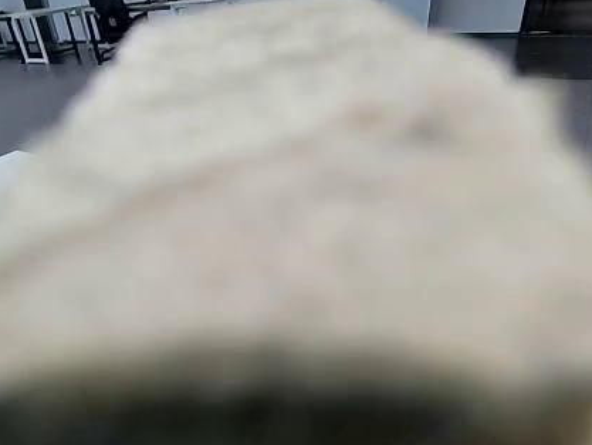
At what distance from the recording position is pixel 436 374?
0.046 metres

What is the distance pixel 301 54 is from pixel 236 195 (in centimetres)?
2.4

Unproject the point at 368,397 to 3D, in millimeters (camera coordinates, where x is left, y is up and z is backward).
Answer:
(-8, -19, -47)

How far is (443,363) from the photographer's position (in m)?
0.046

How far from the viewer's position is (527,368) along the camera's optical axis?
4.5cm

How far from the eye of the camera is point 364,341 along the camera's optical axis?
0.046m

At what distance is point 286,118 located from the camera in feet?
0.195

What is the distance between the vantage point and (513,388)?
0.045 m

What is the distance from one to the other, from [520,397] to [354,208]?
0.084 ft

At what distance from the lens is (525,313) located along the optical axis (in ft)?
0.153

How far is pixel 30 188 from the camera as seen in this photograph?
61mm

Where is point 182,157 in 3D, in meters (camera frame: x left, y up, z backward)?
(0.015, 0.009, -0.057)

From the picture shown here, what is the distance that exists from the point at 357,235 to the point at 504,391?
0.021 m

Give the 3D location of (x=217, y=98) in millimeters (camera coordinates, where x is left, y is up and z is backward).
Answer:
(11, 18, -61)

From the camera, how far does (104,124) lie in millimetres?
65

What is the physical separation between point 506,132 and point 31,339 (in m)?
0.061

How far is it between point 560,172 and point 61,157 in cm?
6.7

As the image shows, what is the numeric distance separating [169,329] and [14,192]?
36mm
